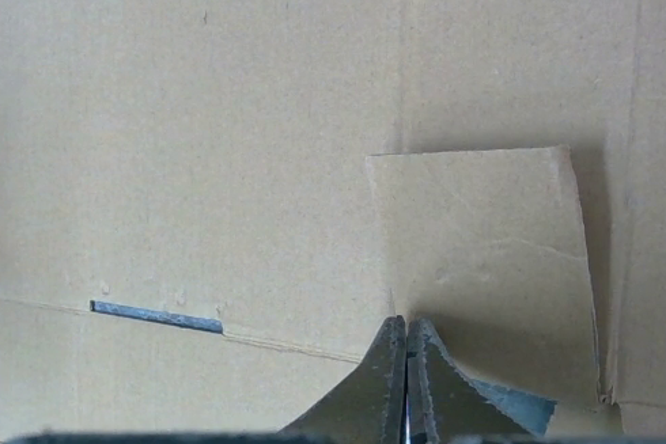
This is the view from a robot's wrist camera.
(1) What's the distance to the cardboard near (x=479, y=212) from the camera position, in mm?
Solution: It's roughly 146 millimeters from the lens.
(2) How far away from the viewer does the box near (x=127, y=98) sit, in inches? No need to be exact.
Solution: The box near (x=127, y=98) sits about 8 inches away.
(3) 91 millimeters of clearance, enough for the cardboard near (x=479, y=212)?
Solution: yep
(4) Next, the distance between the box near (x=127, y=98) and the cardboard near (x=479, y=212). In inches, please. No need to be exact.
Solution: Estimated: 5 inches.
